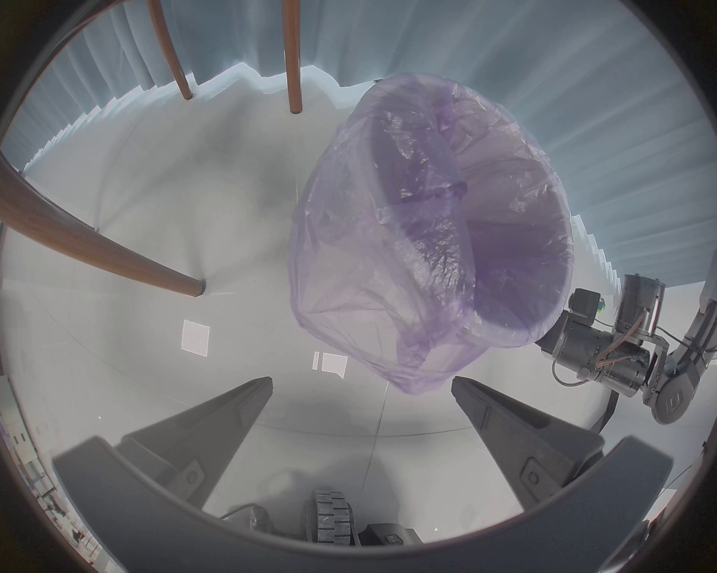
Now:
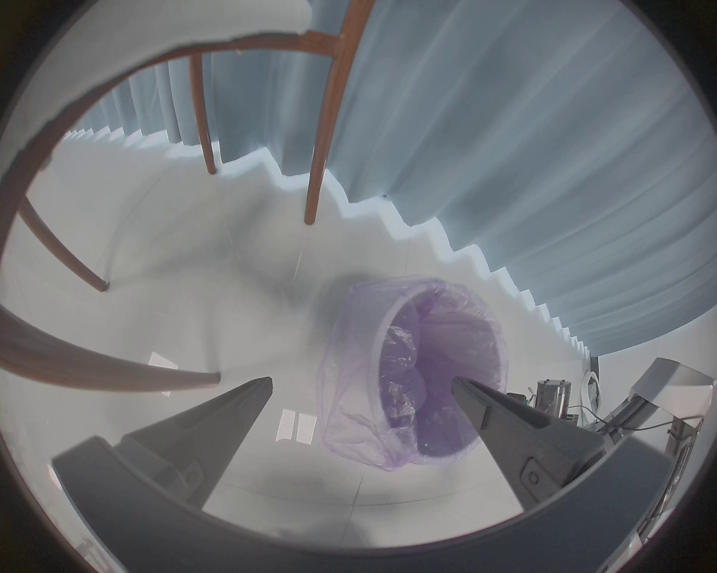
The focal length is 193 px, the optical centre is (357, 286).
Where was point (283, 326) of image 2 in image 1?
[273, 216]
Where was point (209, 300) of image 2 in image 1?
[190, 206]
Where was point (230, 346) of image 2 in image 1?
[215, 248]
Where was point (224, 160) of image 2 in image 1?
[199, 82]
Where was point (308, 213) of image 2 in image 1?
[293, 101]
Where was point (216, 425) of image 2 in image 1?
on the gripper
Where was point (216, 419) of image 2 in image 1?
on the gripper
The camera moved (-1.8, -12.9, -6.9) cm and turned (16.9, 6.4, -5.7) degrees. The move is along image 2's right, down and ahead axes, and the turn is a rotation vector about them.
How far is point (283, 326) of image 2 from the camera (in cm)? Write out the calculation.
In image 1: (273, 216)
Lens distortion: too large to triangulate
Depth by eye ≈ 38.3 cm
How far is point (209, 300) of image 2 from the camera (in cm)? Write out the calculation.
In image 1: (190, 206)
Lens distortion: too large to triangulate
Depth by eye ≈ 34.3 cm
